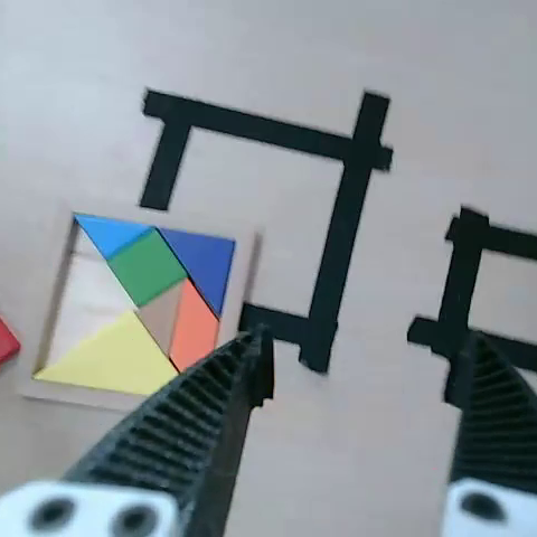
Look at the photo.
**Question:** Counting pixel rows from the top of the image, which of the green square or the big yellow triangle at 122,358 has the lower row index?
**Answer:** the green square

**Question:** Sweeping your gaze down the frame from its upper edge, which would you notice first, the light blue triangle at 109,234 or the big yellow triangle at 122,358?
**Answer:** the light blue triangle

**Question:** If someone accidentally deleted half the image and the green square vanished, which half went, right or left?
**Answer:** left

